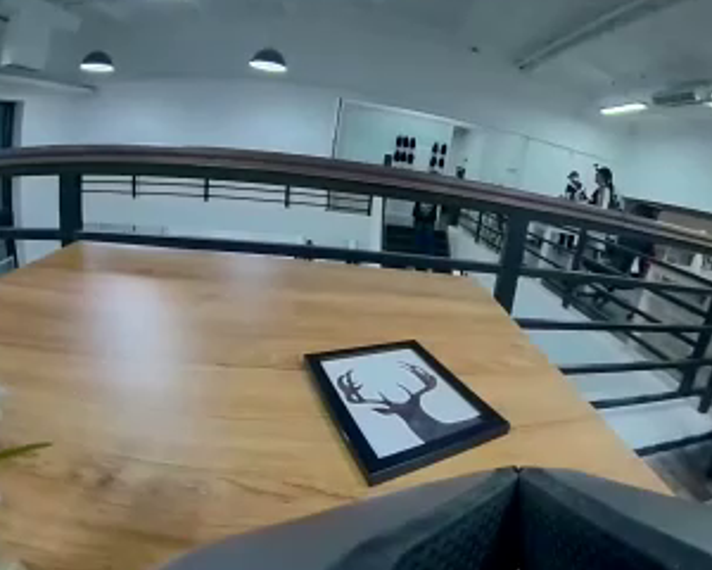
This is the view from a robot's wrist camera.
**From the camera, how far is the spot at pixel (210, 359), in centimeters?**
45.4 centimeters

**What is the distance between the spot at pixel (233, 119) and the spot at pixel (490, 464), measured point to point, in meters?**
6.454 meters

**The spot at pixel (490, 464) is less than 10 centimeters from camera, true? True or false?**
false

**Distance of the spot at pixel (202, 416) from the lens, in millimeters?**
354 millimeters

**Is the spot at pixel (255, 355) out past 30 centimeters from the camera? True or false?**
true

